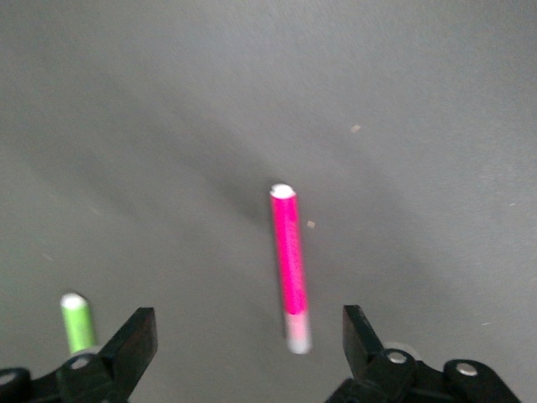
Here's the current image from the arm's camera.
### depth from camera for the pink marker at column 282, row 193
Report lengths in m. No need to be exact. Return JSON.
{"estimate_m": 0.22}

